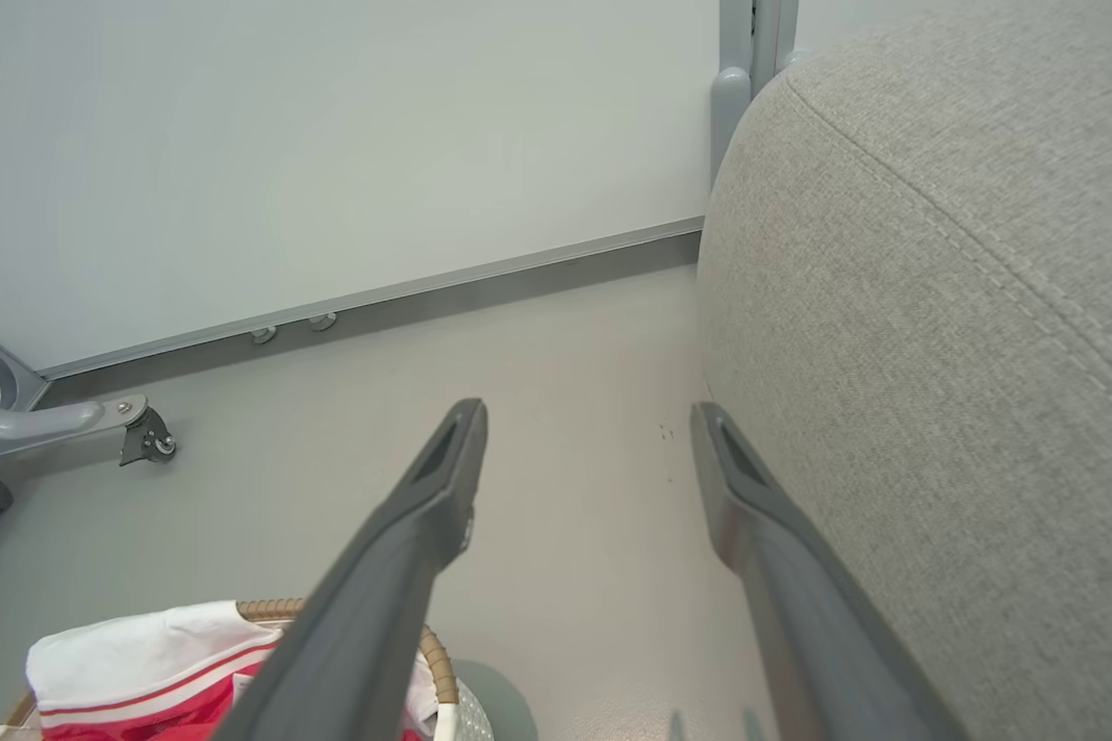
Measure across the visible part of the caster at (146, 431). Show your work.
Physical span ~ 6.1 cm
Endpoints: (145, 409), (149, 460)
Apparent span = sqrt((149 - 145)**2 + (460 - 409)**2) = 51 px
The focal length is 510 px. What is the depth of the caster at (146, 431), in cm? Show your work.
Depth = focal length * physical span / apparent span = 510 * 6.1 / 51 = 61.0 cm
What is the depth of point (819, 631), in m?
0.063
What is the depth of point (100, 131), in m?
0.480
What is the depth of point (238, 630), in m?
0.305
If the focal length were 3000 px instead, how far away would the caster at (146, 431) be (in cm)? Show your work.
Depth = focal length * physical span / apparent span = 3000 * 6.1 / 51 = 358.8 cm
